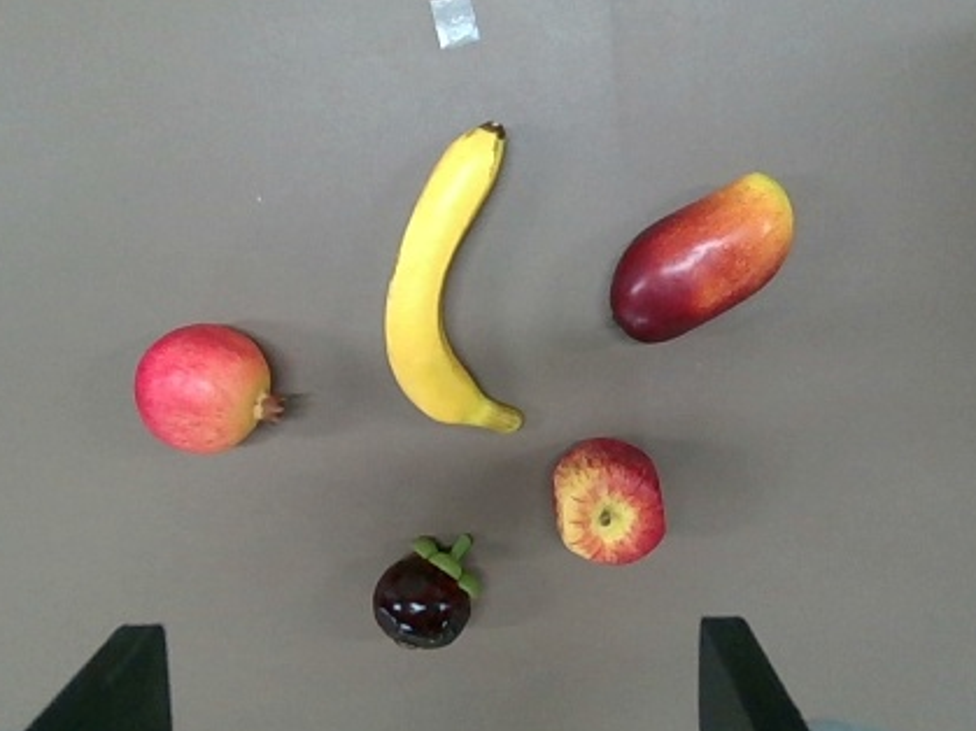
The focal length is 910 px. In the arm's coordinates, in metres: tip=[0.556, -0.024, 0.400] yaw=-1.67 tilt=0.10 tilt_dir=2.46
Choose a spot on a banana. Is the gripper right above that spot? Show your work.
Banana: at (434, 287)
Where the gripper would land: (515, 289)
Gap right in the picture ≈ -0.047 m
Gap up in the picture ≈ 0.007 m
Picture right, in the arm's axes = (cos(yaw), sin(yaw)) = (cos(-1.67), sin(-1.67)) = (-0.099, -0.995)
Picture up, in the arm's axes = (-sin(yaw), cos(yaw)) = (0.995, -0.099)
Move = gap right * picture right + gap up * picture up = -0.047 * (-0.099, -0.995) + 0.007 * (0.995, -0.099) = (0.012, 0.046) m
Goal = tip + move = (0.556, -0.024) + (0.012, 0.046) = (0.568, 0.022) m
Distance to move = sqrt(0.012^2 + 0.046^2) = 0.048 m
Lined up (within 0.02 m)? 0.048 >= 0.02, so no
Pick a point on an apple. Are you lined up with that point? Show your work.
Apple: at (606, 499)
Where the gripper would land: (515, 289)
Gap right in the picture ≈ 0.053 m
Gap up in the picture ≈ -0.113 m
Picture right, in the arm's axes = (cos(yaw), sin(yaw)) = (cos(-1.67), sin(-1.67)) = (-0.099, -0.995)
Picture up, in the arm's axes = (-sin(yaw), cos(yaw)) = (0.995, -0.099)
Move = gap right * picture right + gap up * picture up = 0.053 * (-0.099, -0.995) + (-0.113) * (0.995, -0.099) = (-0.118, -0.042) m
Goal = tip + move = (0.556, -0.024) + (-0.118, -0.042) = (0.438, -0.066) m
Distance to move = sqrt((-0.118)^2 + (-0.042)^2) = 0.125 m
Lined up (within 0.02 m)? 0.125 >= 0.02, so no
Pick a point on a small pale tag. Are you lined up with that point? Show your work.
Small pale tag: at (455, 19)
Where the gripper would land: (515, 289)
Gap right in the picture ≈ -0.033 m
Gap up in the picture ≈ 0.164 m
Picture right, in the arm's axes = (cos(yaw), sin(yaw)) = (cos(-1.67), sin(-1.67)) = (-0.099, -0.995)
Picture up, in the arm's axes = (-sin(yaw), cos(yaw)) = (0.995, -0.099)
Move = gap right * picture right + gap up * picture up = -0.033 * (-0.099, -0.995) + 0.164 * (0.995, -0.099) = (0.166, 0.017) m
Goal = tip + move = (0.556, -0.024) + (0.166, 0.017) = (0.722, -0.007) m
Distance to move = sqrt(0.166^2 + 0.017^2) = 0.167 m
Lined up (within 0.02 m)? 0.167 >= 0.02, so no
